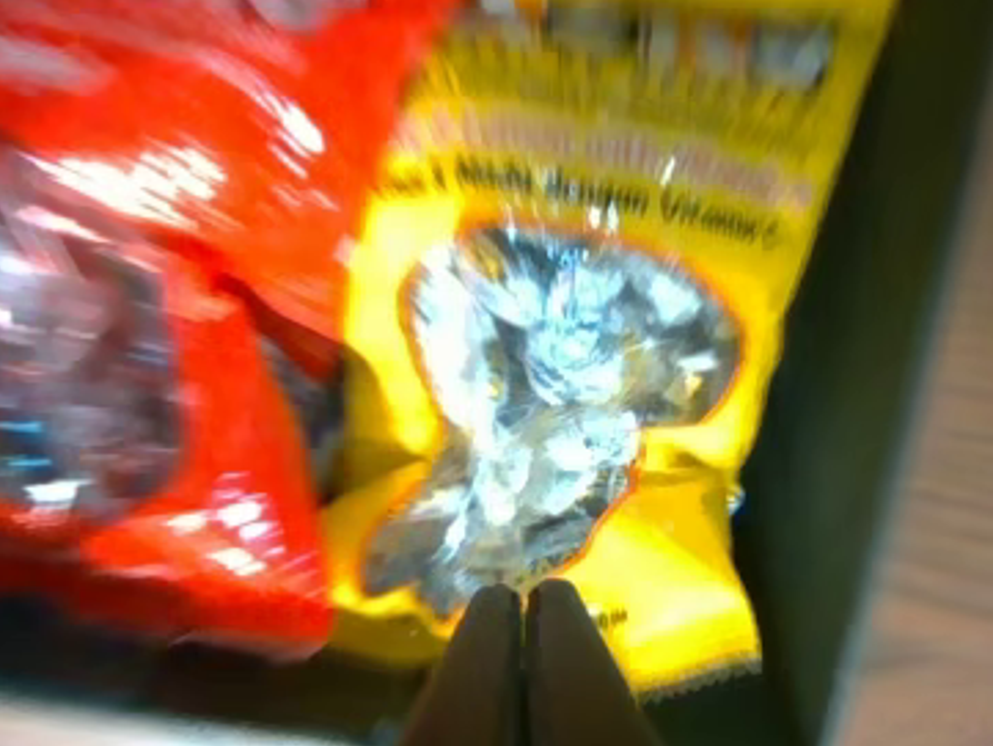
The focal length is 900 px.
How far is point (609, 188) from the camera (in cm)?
14.9
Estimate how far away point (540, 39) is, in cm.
15.4
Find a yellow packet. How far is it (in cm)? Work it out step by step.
Location: (614, 158)
Endpoints: (368, 214), (782, 316)
Size in the image = sqrt((782 - 368)^2 + (316 - 214)^2) = 426 px
Real size: about 7.5 cm
Distance from the camera = focal length * real size / size in the image = 900 * 7.5 / 426 = 15.8 cm
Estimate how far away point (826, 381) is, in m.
0.16
